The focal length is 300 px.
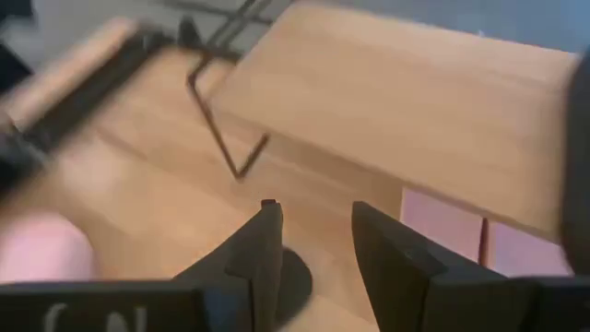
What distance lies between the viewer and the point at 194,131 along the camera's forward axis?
1.537 ft

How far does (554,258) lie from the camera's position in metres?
0.307

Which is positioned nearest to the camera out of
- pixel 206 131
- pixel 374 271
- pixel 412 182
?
pixel 374 271

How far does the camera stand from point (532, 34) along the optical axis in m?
1.817

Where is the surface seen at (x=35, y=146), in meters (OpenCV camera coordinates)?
(-0.414, -0.031, 0.474)

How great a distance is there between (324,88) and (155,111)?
0.339 meters

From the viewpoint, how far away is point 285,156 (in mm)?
423

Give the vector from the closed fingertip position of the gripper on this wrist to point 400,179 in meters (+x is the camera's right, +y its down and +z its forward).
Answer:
(0.073, -0.008, 0.125)

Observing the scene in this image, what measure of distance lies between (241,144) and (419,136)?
26.4cm

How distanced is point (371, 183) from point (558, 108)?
19.7 cm

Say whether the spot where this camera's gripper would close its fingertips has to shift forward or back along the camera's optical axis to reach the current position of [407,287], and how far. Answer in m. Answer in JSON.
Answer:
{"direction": "back", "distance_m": 0.042}

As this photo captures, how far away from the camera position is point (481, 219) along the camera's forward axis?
340 mm

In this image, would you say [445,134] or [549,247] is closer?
[445,134]

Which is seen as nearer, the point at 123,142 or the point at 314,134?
the point at 314,134

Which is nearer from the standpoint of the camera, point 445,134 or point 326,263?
point 445,134

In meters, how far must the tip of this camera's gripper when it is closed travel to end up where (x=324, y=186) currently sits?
0.284

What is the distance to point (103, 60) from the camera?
574 mm

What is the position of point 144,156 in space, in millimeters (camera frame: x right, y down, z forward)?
(-228, -14, 453)

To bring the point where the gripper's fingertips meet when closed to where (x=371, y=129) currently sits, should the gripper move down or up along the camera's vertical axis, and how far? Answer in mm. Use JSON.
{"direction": "up", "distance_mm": 50}

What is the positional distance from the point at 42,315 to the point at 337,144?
234mm

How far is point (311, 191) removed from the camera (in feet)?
1.279

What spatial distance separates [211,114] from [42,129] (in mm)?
373

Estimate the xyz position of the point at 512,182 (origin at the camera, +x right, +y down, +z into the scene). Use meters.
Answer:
(0.159, 0.012, 0.217)

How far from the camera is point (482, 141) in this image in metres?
0.235

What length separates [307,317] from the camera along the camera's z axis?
0.313 metres

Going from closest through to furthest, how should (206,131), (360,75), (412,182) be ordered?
1. (412,182)
2. (360,75)
3. (206,131)

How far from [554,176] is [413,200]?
0.517 ft
